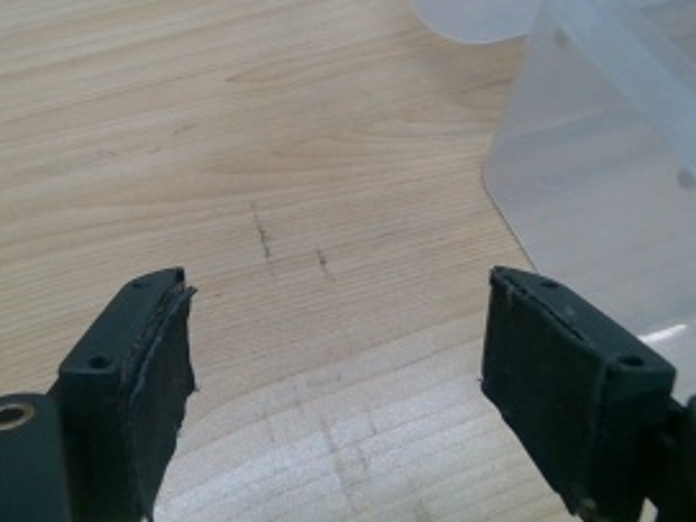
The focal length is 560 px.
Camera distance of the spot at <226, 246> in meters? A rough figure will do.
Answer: 0.23
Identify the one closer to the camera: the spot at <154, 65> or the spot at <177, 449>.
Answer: spot at <177, 449>
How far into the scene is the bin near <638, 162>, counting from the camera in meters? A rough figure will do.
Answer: 0.17
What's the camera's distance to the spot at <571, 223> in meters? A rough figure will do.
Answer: 0.21
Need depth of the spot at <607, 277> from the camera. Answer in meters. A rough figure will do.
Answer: 0.20
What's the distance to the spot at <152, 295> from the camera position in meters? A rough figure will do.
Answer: 0.09
